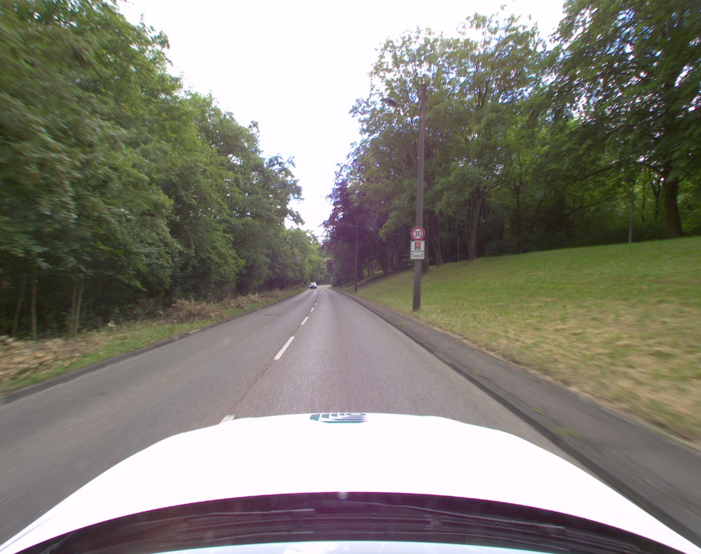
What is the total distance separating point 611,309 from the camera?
310 inches

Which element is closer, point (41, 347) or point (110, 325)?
point (41, 347)

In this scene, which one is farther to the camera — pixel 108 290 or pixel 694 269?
pixel 108 290

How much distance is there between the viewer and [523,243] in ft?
121

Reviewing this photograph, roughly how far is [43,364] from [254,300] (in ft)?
59.5

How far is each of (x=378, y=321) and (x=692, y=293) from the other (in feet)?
28.2

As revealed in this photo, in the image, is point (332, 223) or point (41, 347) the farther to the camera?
point (332, 223)

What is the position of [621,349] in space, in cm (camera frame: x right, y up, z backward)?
(423, -113, -565)

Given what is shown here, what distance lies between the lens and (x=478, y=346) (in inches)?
310

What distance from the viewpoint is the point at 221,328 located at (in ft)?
40.6

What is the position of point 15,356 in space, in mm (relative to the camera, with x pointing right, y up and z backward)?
(-5399, -1256, -5273)

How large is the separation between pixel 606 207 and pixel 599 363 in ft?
104

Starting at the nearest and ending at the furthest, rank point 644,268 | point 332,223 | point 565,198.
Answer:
point 644,268 < point 565,198 < point 332,223

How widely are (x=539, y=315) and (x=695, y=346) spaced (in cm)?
361

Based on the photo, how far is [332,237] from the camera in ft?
194

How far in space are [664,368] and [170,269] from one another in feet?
52.0

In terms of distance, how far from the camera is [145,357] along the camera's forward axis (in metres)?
7.33

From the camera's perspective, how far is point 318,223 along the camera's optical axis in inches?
2323

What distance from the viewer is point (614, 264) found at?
12583 mm

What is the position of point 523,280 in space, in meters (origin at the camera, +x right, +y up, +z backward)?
(7.22, -0.14, -14.97)

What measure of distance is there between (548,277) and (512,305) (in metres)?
3.81

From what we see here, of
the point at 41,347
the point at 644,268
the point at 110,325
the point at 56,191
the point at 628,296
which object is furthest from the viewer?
the point at 110,325

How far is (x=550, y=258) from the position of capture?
18.1 m
